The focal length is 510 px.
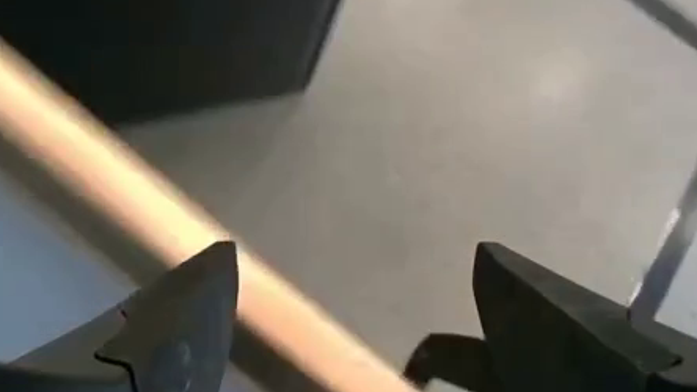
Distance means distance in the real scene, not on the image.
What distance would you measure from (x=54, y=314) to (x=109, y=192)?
6.5 centimetres

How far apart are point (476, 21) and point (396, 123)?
0.32 meters

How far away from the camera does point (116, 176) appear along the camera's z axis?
245 millimetres

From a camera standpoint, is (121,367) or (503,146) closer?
(121,367)

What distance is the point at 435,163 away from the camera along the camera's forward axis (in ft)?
3.46

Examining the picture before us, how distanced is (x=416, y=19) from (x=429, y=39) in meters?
0.06

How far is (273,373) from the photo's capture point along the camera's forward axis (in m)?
0.24

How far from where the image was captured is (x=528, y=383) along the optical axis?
0.09 meters

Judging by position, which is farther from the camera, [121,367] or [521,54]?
[521,54]

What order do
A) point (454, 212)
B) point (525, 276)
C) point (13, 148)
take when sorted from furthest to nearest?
1. point (454, 212)
2. point (13, 148)
3. point (525, 276)

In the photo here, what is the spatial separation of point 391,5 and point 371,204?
17.69 inches

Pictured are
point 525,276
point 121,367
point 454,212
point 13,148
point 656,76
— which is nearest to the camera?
point 121,367

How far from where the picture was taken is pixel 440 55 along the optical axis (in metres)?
1.10

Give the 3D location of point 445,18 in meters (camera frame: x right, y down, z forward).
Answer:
(0.213, -0.397, 1.126)

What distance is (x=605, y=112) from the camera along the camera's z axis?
1149mm

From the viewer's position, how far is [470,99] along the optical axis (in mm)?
1098

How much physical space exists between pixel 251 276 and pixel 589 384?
7.78 inches

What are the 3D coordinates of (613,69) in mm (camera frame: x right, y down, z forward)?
(600, -289, 1176)

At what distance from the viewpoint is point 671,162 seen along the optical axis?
115.4 centimetres

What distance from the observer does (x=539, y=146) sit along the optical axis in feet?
3.62

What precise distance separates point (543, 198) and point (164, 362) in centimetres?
110.1

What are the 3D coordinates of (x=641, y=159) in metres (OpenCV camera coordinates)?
(0.638, -0.082, 1.141)

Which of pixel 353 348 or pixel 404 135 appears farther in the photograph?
pixel 404 135
